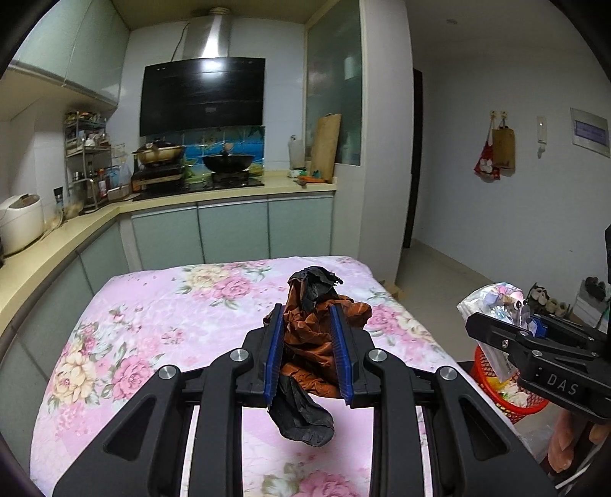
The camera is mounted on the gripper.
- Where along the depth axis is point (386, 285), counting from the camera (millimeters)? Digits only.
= 1341
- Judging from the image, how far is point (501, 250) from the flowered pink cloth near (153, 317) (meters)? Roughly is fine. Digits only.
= 2.27
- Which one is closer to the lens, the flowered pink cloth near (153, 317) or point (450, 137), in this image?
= flowered pink cloth near (153, 317)
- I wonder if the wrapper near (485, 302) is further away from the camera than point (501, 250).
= no
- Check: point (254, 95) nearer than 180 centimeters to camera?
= yes
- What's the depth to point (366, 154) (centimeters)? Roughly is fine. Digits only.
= 98
